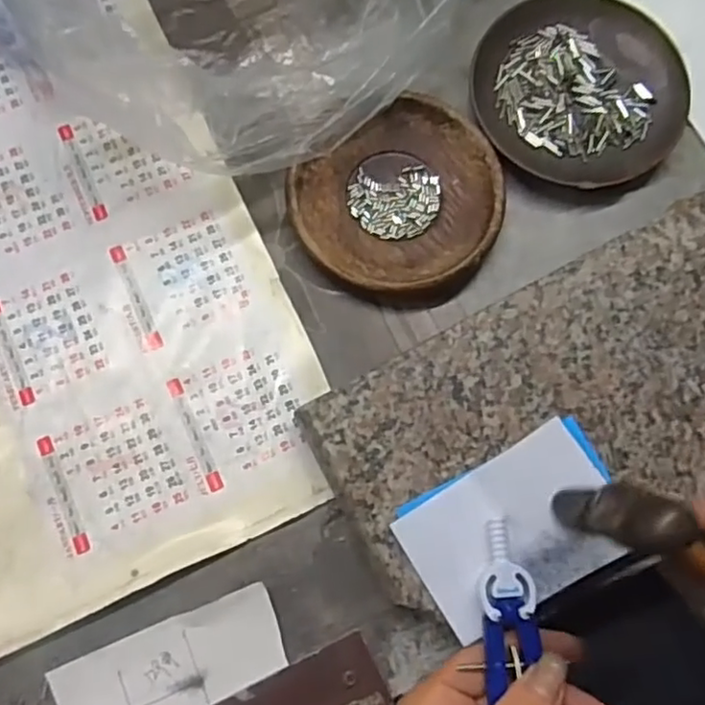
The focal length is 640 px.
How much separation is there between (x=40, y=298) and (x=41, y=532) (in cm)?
12.2

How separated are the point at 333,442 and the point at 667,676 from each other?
26.4cm

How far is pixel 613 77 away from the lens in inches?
14.68

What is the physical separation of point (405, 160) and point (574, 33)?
12.5 centimetres

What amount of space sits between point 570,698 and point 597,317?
6.84 inches

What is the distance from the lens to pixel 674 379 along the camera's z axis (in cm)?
31.5

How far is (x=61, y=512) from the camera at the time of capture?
316 millimetres

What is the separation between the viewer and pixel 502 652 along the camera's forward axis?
272 mm

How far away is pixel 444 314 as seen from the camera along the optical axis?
348 mm

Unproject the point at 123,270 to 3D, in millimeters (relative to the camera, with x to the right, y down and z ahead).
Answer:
(-124, -44, 348)

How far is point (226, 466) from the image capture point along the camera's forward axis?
324mm

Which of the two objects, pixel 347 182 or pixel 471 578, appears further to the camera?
pixel 347 182

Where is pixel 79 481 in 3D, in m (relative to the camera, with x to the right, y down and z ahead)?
(-0.138, 0.066, 0.320)

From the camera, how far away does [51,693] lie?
29.5 cm

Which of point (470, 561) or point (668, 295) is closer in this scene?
point (470, 561)

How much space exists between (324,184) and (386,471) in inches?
6.29

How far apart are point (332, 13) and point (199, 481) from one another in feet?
0.920

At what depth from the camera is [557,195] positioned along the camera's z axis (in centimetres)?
36.0

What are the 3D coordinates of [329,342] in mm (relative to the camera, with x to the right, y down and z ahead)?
(-12, -5, 341)

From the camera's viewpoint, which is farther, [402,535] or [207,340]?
[207,340]

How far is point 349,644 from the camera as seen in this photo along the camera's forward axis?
0.302 m
